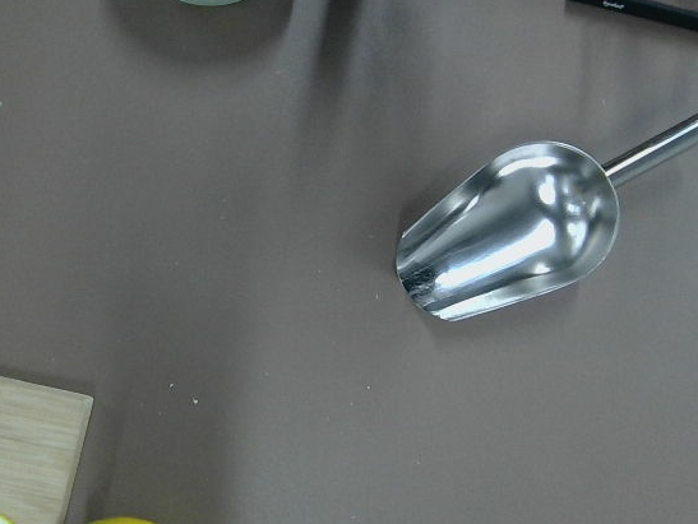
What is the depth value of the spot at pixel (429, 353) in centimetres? Maybe 41.6 centimetres.
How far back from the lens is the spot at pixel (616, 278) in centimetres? Roughly 43.4 centimetres from the viewpoint.
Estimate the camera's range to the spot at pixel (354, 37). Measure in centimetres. Around 43.2 centimetres.
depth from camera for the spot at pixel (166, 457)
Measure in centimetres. About 39.3 centimetres.
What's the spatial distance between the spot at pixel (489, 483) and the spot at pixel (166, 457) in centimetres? Around 22.1 centimetres.
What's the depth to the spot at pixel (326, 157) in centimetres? Around 42.2 centimetres.
